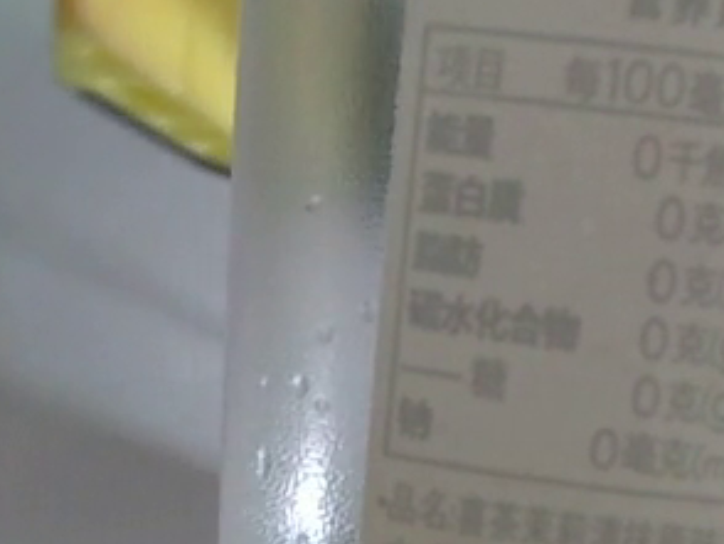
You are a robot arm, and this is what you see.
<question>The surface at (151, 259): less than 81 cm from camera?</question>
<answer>yep</answer>
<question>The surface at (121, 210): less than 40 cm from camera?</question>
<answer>nope</answer>
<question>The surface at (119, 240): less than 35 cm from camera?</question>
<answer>nope</answer>
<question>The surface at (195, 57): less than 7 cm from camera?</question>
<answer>nope</answer>
